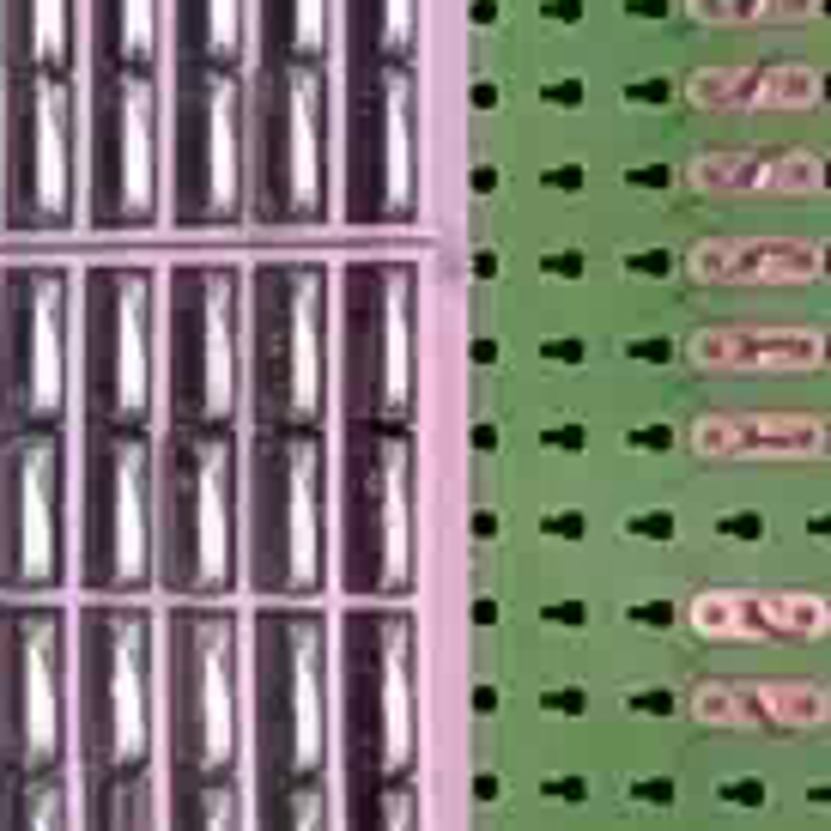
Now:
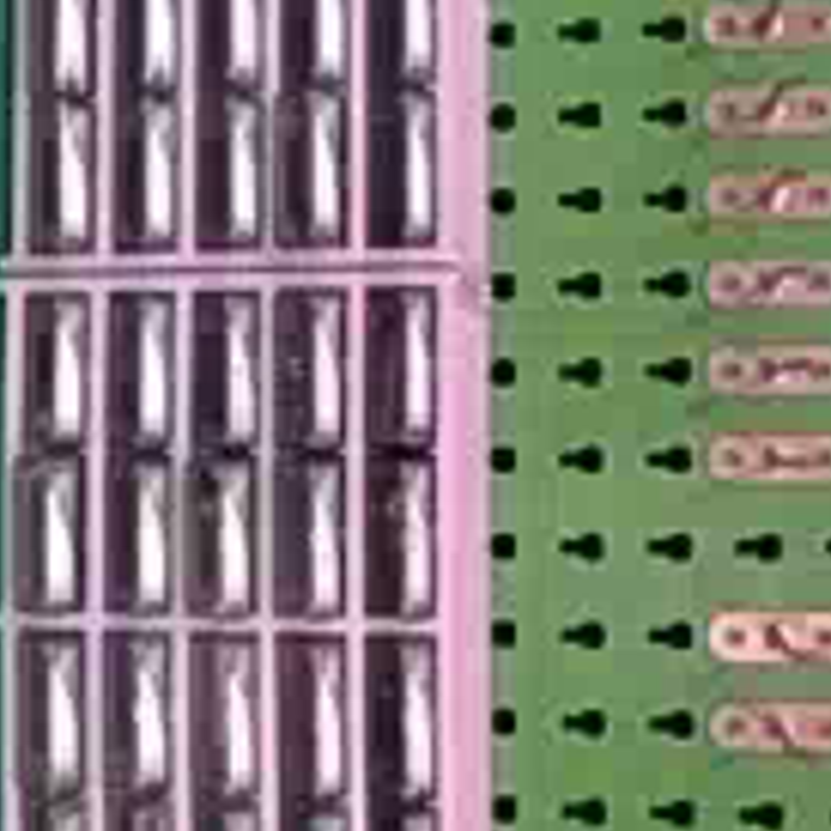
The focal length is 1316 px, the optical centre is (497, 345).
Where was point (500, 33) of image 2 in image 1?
[482, 9]
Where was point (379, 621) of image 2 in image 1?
[357, 597]
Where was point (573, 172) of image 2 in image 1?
[555, 149]
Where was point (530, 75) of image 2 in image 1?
[513, 51]
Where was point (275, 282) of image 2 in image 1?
[254, 257]
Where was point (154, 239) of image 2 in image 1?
[132, 214]
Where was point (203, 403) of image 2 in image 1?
[181, 379]
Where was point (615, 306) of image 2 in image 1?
[597, 283]
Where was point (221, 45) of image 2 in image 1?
[200, 19]
